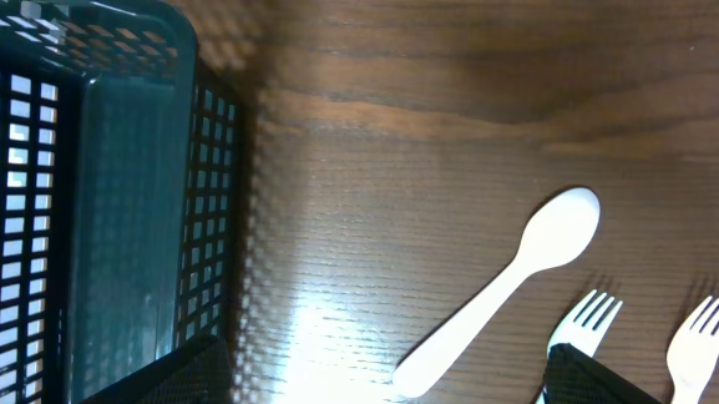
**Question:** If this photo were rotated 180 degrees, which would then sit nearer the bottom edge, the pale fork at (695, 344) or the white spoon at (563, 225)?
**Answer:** The white spoon

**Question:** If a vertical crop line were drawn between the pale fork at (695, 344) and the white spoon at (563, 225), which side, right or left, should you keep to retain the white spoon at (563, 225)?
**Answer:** Left

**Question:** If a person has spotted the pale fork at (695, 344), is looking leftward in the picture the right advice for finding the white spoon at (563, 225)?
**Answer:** Yes

